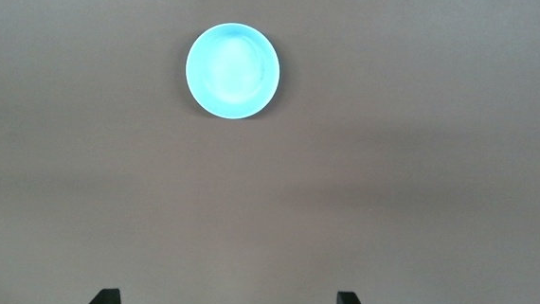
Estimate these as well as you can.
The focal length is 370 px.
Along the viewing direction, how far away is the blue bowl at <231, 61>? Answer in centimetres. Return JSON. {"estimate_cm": 50.1}
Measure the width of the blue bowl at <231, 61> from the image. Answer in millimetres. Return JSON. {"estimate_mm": 120}
